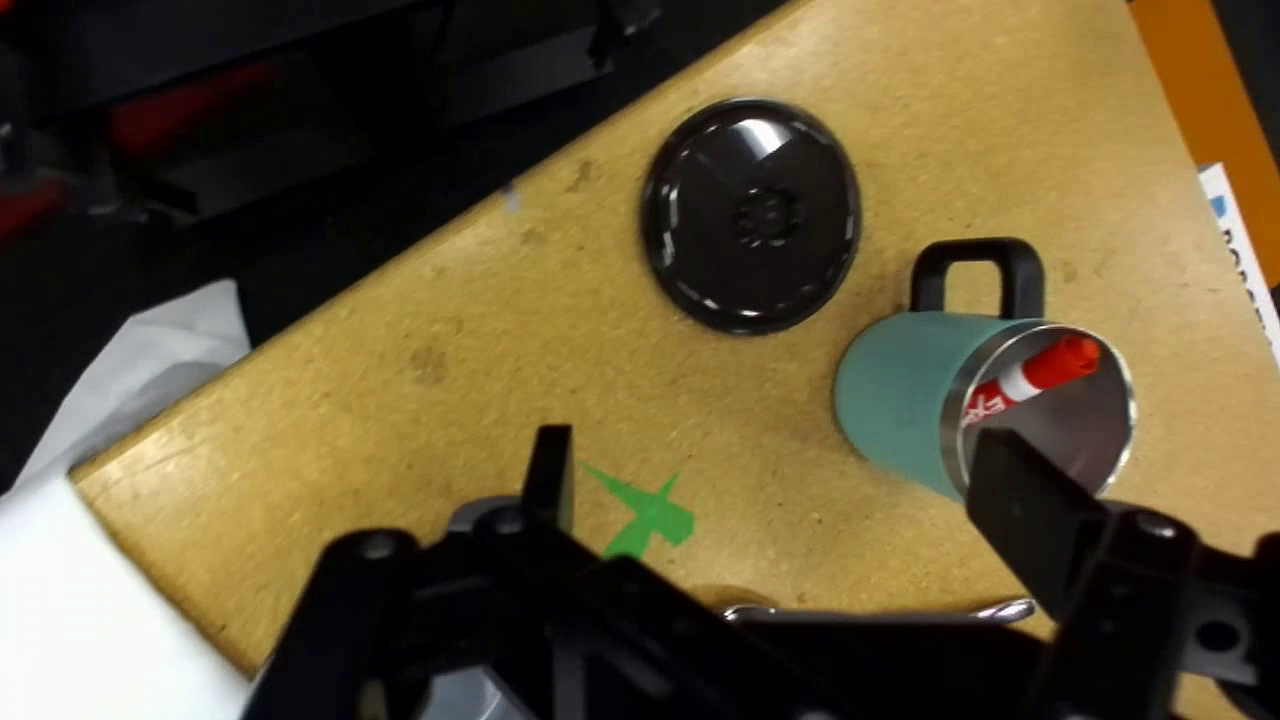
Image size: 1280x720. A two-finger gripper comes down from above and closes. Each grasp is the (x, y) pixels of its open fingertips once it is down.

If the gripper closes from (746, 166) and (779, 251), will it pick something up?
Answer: Yes

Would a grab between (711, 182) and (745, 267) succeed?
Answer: No

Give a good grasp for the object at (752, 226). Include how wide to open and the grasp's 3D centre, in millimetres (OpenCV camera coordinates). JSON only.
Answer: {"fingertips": [[740, 141], [785, 274]], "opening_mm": 72, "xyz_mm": [64, -79, 378]}

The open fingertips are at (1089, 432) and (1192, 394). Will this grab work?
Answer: No

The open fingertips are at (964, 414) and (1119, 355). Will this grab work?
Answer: Yes

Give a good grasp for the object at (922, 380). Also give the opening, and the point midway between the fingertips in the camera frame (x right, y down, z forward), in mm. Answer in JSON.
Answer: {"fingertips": [[969, 427], [1070, 277]], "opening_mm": 82, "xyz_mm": [173, -5, 333]}

